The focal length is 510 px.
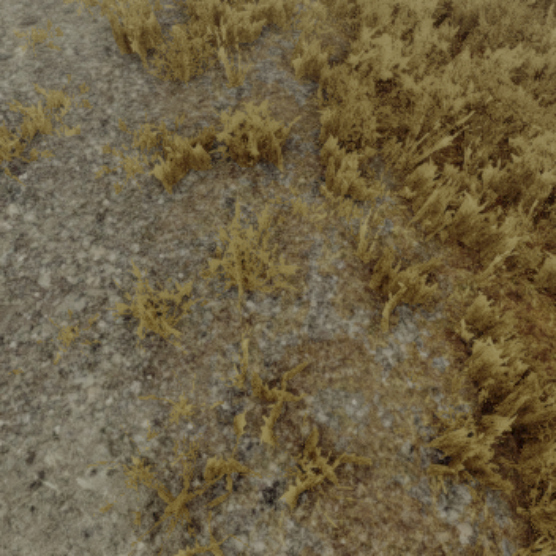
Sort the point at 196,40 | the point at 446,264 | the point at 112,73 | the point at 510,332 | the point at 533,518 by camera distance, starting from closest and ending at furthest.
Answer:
the point at 533,518
the point at 510,332
the point at 446,264
the point at 196,40
the point at 112,73

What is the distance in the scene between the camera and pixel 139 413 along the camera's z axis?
3.19 meters

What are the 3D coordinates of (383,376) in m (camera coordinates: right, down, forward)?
(0.65, 0.58, 3.34)

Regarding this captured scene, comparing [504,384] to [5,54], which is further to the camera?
[5,54]

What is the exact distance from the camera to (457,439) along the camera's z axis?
3006 mm

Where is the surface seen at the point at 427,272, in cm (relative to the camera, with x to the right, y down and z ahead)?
(102, -7, 356)

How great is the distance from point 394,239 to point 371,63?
1.69 metres

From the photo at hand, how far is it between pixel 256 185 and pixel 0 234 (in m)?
1.97

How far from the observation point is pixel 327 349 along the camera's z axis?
340cm

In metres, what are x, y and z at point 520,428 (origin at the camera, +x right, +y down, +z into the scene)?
(1.44, 0.86, 3.29)

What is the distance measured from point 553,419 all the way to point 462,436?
55 centimetres

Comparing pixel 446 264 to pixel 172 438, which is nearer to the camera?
pixel 172 438

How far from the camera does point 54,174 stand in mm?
3939

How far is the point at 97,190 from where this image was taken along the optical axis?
3884 millimetres

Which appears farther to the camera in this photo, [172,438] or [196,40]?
[196,40]

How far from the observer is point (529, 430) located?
3.22m

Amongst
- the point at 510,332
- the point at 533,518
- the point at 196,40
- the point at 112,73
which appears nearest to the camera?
the point at 533,518

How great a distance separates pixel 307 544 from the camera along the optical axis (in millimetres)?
2940

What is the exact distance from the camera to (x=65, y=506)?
2.97m

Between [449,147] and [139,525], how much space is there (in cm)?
356

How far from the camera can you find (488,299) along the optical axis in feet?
12.4

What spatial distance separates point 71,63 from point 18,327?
264 cm

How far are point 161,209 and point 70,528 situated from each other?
2089 millimetres
